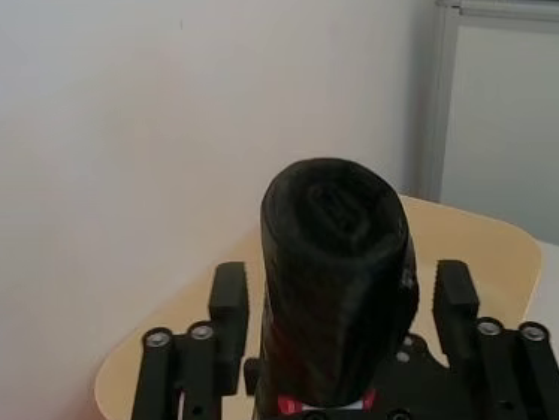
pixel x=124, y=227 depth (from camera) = 416 millimetres
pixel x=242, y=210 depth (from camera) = 541 millimetres
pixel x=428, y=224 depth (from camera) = 618 millimetres
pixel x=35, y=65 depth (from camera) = 321 millimetres
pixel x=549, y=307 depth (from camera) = 606 millimetres
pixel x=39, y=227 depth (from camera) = 354 millimetres
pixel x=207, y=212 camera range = 496 millimetres
